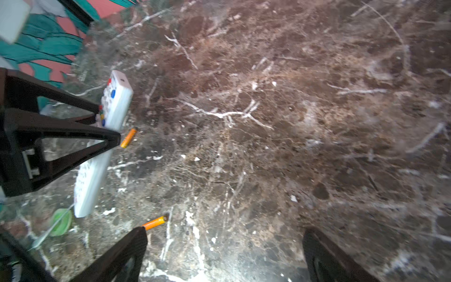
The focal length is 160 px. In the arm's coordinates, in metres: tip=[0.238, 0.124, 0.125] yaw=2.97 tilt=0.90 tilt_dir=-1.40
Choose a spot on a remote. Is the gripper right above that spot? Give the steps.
Remote: pixel (118, 92)
Going straight down, the gripper lands at: (258, 223)
Gap right in the picture ≈ -0.106 m
Gap up in the picture ≈ 0.118 m
Picture right, in the arm's axes = (cos(yaw), sin(yaw)) = (cos(2.97), sin(2.97)) = (-0.985, 0.171)
Picture up, in the arm's axes = (-sin(yaw), cos(yaw)) = (-0.171, -0.985)
Move = gap right × picture right + gap up × picture up = -0.106 × (-0.985, 0.171) + 0.118 × (-0.171, -0.985) = (0.084, -0.134) m
Target = tip + move = (0.238, 0.124) + (0.084, -0.134) = (0.322, -0.010) m
Distance to move = √(0.084² + (-0.134)²) = 0.158 m
Lined up (within 0.02 m)? 0.158 ≥ 0.02, so no
